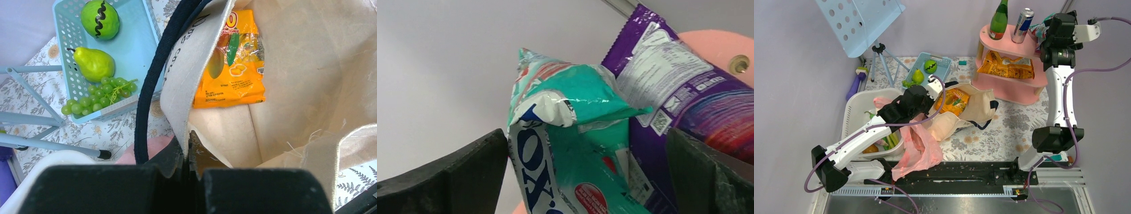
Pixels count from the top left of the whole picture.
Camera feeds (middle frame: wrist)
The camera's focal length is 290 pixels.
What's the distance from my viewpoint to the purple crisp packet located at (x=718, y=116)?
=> 14.2 centimeters
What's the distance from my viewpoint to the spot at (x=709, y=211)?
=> 9.4 centimeters
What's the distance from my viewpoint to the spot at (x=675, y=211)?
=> 14.3 centimeters
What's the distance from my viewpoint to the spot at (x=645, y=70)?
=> 19.0 centimeters
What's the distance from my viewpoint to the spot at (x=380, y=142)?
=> 40.5 centimeters
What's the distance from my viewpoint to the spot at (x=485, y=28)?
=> 42.4 centimeters
